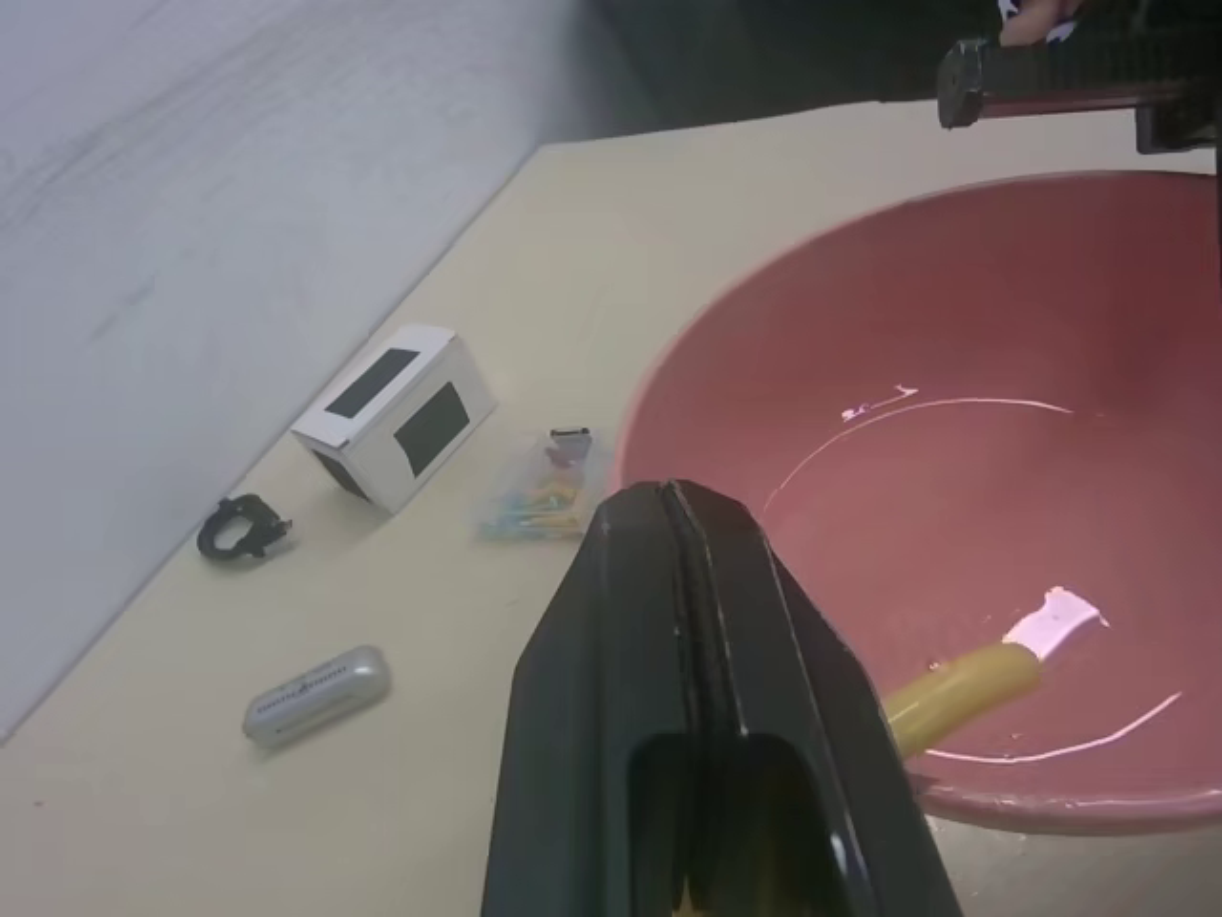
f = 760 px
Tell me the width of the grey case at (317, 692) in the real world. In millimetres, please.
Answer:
28 millimetres
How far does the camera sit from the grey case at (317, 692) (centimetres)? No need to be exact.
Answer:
38 centimetres
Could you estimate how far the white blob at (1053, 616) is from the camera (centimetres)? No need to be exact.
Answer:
16 centimetres
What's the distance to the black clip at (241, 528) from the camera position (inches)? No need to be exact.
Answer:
21 inches
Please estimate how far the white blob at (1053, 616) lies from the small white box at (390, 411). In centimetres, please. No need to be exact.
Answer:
39 centimetres
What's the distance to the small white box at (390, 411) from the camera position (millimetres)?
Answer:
471 millimetres
